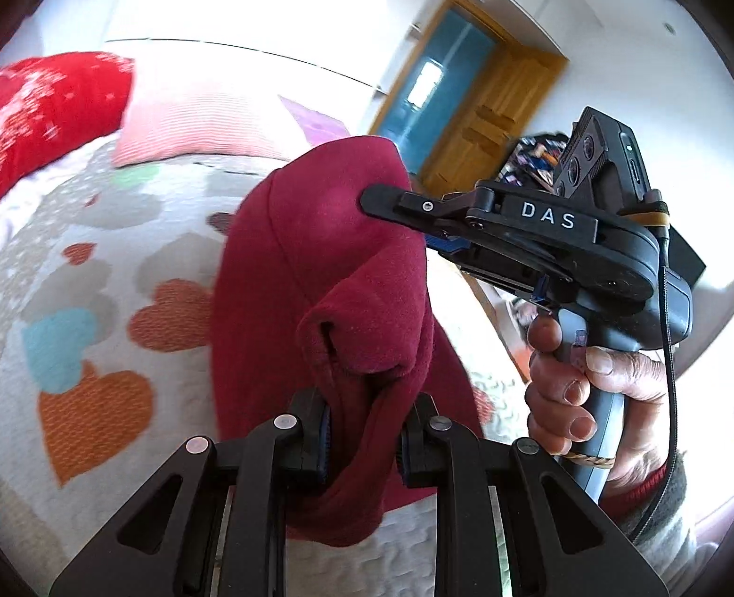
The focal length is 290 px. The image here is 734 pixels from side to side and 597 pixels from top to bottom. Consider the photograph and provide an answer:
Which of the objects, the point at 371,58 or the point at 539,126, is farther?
the point at 539,126

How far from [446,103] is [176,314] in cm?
341.3

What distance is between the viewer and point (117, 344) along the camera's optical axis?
17.6 centimetres

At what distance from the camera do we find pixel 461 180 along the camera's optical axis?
8.392 feet

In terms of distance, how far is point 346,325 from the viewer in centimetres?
8.6

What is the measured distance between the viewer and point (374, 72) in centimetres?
158.4

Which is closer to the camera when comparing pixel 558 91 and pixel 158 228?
pixel 158 228

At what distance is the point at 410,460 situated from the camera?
70 mm

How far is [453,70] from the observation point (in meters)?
2.28

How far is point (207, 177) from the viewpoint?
409mm

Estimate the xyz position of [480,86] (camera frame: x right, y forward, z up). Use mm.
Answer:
(1208, 2284, 2230)

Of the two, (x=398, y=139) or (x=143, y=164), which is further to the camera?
(x=398, y=139)

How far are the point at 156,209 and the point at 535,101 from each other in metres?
2.68

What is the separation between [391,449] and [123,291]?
0.29 metres

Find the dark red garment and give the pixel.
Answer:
[326,284]

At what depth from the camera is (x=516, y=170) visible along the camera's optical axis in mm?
1820

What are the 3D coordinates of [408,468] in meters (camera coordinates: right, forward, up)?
(0.011, 0.068, -0.046)

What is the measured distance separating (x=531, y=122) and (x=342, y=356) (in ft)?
8.59
